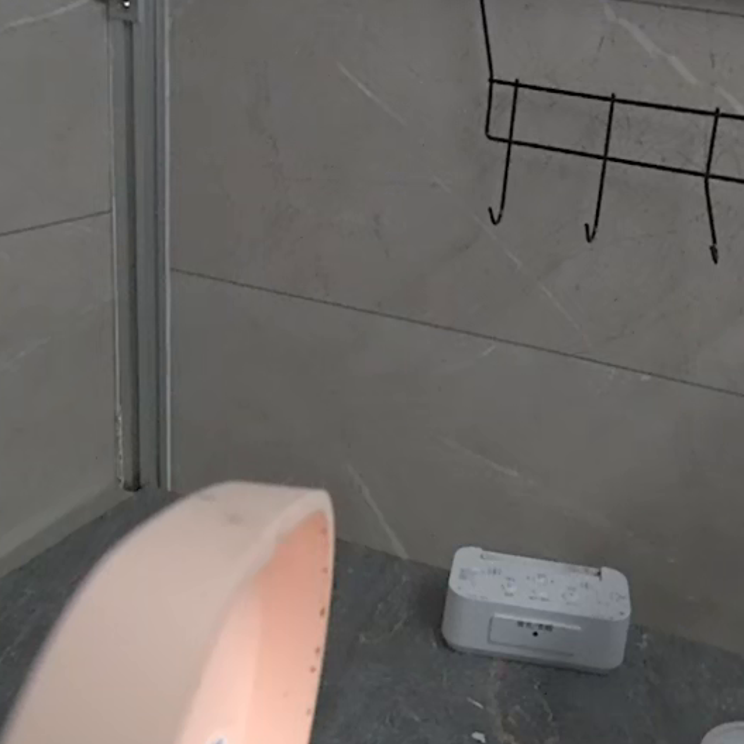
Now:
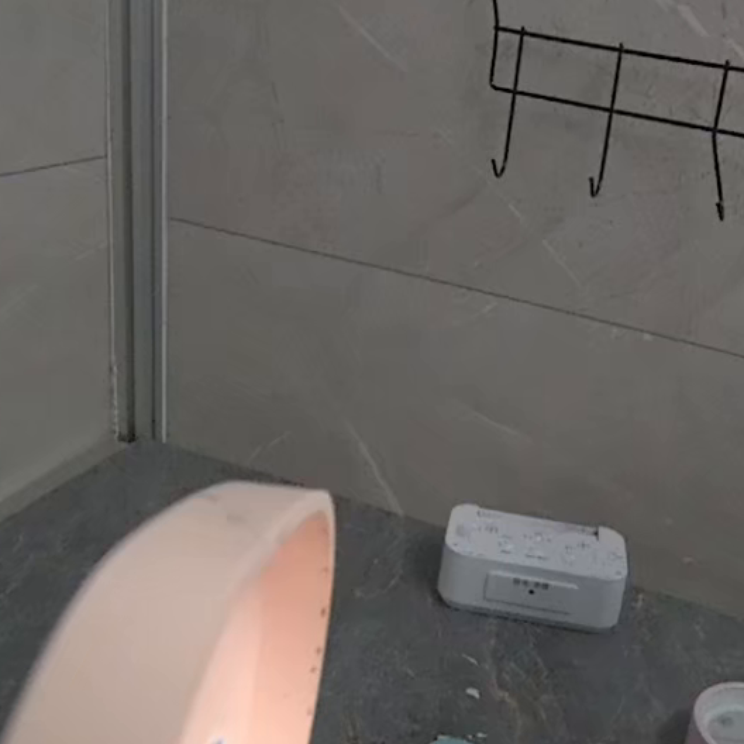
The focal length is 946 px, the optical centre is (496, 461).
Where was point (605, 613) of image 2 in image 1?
[609, 654]
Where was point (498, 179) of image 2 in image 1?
[495, 226]
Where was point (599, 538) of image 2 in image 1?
[602, 579]
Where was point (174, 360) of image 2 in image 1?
[178, 408]
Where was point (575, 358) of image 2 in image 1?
[575, 400]
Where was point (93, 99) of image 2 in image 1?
[98, 156]
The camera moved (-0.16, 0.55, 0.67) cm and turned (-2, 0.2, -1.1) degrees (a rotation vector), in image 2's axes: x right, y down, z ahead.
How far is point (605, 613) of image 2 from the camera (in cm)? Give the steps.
Same point in image 1: (609, 654)
Lens distortion: small, but non-square pixels can throw off triangulation
Estimated depth ≈ 70.0 cm
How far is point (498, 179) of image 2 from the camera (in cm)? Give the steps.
Same point in image 1: (495, 226)
Lens distortion: small, but non-square pixels can throw off triangulation
Estimated depth ≈ 75.8 cm
